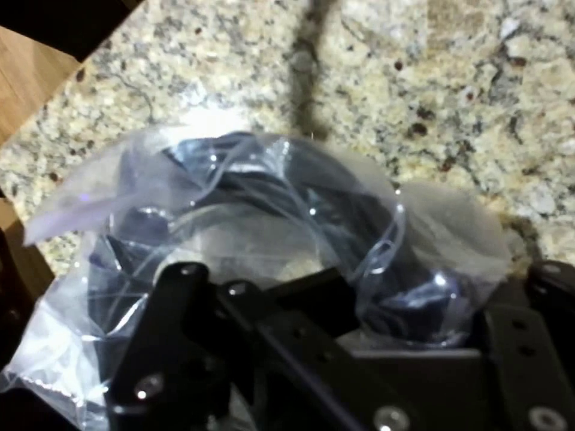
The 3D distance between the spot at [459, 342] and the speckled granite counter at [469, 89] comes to five inches.
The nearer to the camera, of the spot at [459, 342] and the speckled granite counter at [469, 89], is the spot at [459, 342].
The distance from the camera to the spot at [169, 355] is four inches.
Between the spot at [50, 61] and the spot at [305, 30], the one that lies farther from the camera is the spot at [50, 61].
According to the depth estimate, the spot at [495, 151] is seven inches from the camera.
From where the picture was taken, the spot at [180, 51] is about nine inches away.
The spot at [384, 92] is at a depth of seven inches.
